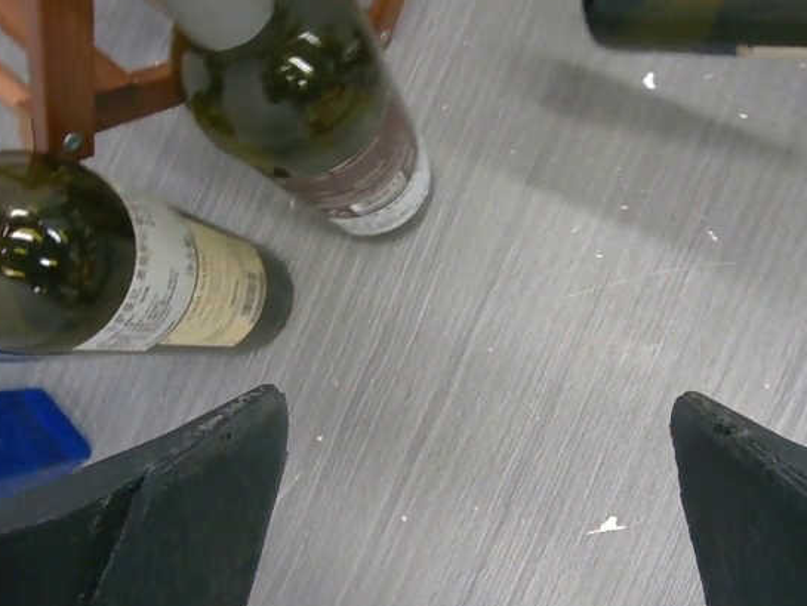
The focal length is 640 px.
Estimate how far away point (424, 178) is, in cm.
35.4
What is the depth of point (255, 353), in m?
0.410
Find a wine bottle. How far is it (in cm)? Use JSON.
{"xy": [280, 67], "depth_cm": 20.5}
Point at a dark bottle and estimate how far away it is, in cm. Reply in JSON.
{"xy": [61, 267], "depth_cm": 21.4}
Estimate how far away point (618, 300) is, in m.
0.401
